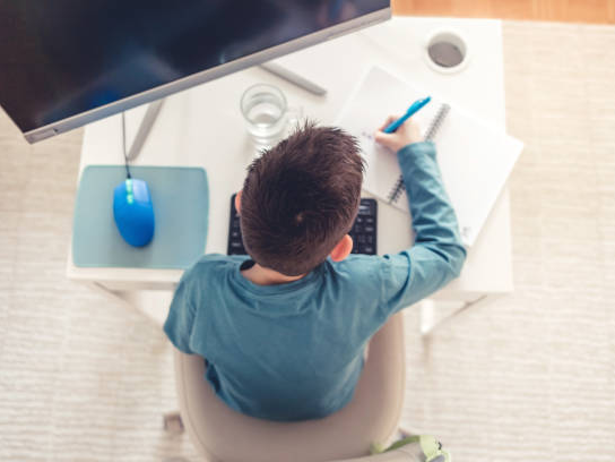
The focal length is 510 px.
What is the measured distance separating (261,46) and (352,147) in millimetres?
260

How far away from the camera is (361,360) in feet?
3.19

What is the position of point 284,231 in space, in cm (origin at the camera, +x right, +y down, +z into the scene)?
(-3, 0, 62)

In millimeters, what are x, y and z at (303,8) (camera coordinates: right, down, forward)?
(-6, -325, 754)

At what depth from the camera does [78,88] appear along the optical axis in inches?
29.6

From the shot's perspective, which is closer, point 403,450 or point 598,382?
point 403,450

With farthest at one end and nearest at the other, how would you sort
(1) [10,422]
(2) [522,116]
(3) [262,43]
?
1. (2) [522,116]
2. (1) [10,422]
3. (3) [262,43]

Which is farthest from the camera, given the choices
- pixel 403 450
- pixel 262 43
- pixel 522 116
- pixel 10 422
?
pixel 522 116

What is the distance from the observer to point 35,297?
1471 millimetres

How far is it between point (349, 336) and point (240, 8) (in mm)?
488

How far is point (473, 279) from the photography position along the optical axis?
0.89m

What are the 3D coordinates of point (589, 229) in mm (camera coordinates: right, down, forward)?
(859, -5, 1565)

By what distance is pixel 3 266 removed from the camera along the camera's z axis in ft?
4.90

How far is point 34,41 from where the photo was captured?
646 mm

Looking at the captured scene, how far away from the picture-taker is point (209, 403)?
0.94 meters

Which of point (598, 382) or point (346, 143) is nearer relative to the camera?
point (346, 143)

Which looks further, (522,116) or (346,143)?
(522,116)

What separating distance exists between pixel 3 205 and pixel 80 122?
910 millimetres

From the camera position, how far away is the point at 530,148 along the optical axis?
5.33 feet

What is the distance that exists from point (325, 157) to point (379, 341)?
0.50 meters

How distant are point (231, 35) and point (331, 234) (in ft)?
1.14

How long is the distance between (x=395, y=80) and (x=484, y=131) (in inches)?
7.5

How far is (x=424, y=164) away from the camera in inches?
34.5
